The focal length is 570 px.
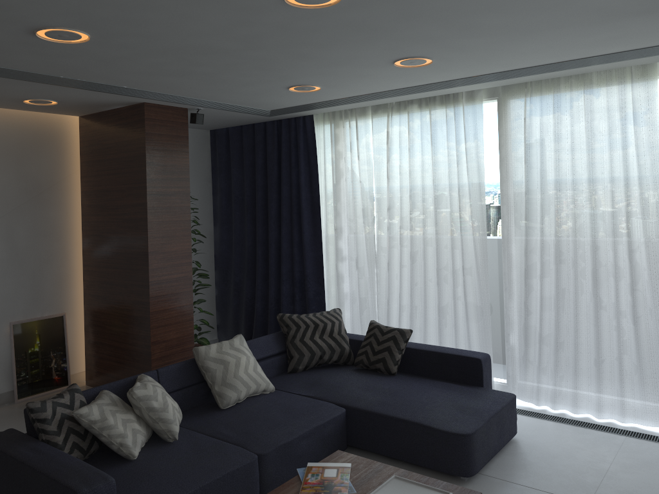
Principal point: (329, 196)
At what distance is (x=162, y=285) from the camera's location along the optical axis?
487cm

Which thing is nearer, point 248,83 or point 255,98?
point 248,83

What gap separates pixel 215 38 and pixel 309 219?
3.03 meters

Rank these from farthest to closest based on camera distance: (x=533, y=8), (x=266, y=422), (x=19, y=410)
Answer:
(x=19, y=410), (x=266, y=422), (x=533, y=8)

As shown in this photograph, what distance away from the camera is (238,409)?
12.2 ft

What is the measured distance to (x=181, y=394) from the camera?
3.78 meters

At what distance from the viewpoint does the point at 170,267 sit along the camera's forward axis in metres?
4.94

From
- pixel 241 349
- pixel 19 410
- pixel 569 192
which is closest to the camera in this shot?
pixel 241 349

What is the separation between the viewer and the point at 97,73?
147 inches

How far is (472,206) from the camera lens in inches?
189

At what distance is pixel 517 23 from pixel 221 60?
1.73 m

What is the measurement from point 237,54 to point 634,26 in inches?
86.3

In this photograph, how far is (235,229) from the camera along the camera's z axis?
21.1ft

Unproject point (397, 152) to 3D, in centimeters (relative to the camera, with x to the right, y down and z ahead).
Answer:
(63, -41, 530)

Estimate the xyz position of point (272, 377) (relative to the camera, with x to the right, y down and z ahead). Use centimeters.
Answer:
(-45, 142, 446)

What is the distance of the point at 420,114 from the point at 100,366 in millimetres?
3728

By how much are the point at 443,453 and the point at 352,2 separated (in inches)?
102

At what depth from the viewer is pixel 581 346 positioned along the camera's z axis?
4.26m

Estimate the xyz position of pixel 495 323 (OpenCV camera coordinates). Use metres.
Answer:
(1.41, 1.08, 4.82)

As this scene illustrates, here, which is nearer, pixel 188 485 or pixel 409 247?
pixel 188 485

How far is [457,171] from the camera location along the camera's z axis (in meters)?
4.86

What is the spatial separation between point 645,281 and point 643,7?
211 cm

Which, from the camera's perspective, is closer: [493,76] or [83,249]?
[493,76]
